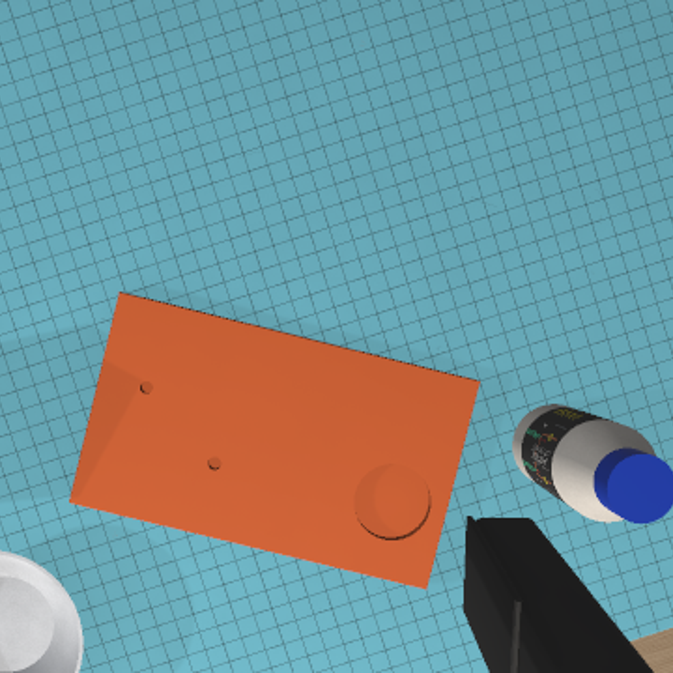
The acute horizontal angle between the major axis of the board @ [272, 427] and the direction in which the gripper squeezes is 14°.
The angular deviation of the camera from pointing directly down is 5°.
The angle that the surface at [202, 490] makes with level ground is 0°.
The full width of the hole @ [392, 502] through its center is 43 millimeters.
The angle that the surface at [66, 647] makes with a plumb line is 44°.
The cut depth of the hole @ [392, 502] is 5 millimeters.
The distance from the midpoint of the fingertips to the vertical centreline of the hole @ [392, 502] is 94 millimeters.
